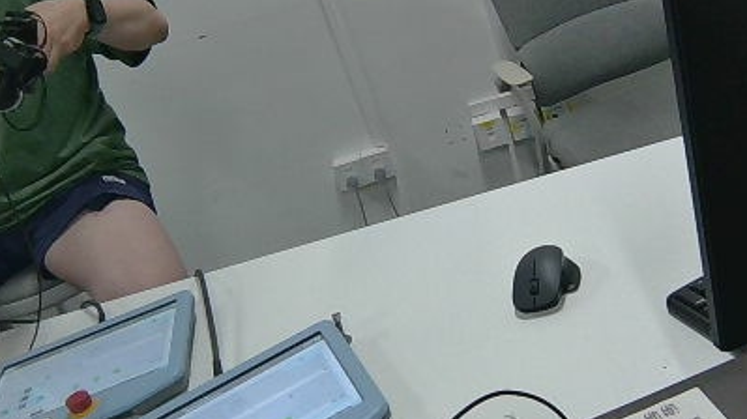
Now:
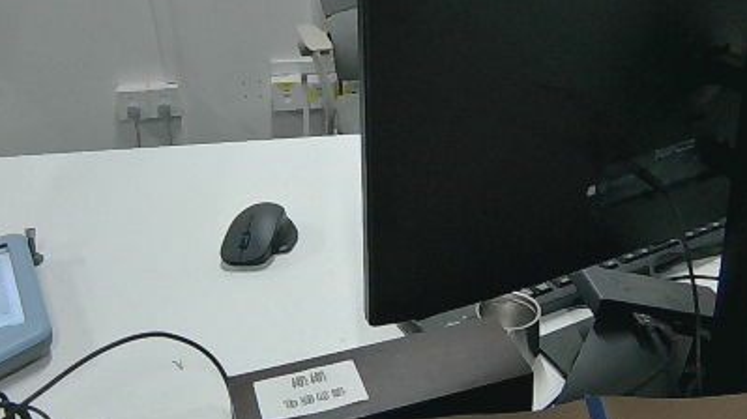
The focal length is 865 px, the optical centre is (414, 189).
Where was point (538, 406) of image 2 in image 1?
out of view
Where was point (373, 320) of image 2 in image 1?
[724, 346]
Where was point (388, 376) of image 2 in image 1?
[741, 398]
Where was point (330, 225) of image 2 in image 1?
[608, 255]
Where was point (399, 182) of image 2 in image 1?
[733, 207]
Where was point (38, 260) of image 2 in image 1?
[348, 341]
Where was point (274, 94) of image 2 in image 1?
[478, 135]
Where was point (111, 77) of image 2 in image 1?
[326, 154]
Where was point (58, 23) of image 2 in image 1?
[271, 116]
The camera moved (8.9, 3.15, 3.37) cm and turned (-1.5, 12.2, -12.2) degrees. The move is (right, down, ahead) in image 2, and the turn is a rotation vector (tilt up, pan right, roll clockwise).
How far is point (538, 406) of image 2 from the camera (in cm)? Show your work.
Match in image 1: out of view, so can't triangulate
Depth ≈ 73.3 cm
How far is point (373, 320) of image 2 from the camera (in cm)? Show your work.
Match in image 1: (724, 346)
Lens distortion: small
With the camera's turn undone = (724, 346) rotated by (1.5, -12.2, 12.2) degrees = (493, 356)
Parallax in x = 493 - 373 = 120 px
Pixels from centre = 493 - 414 = 79 px
Depth = (focal length × move right - pixels from centre × move ahead) / parallax = (865 × 8.9 - 79 × 3.37) / 120 = (7698.5 - 266.23) / 120 = 7432.27 / 120 = 61.9 cm
